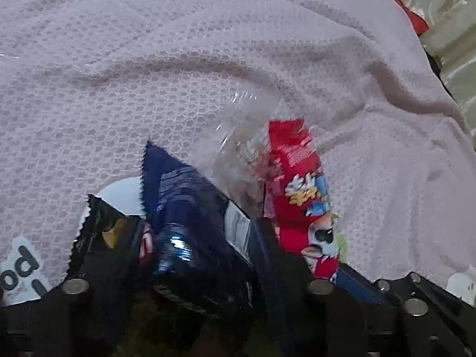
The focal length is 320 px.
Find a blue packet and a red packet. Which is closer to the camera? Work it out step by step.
Blue packet: pixel (201, 233), depth ≈ 9.3 cm
Red packet: pixel (297, 205), depth ≈ 11.4 cm
Depths: 9.3 < 11.4
Closer: blue packet
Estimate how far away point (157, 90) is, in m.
0.16
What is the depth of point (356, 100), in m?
0.23
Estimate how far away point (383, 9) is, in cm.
31.2
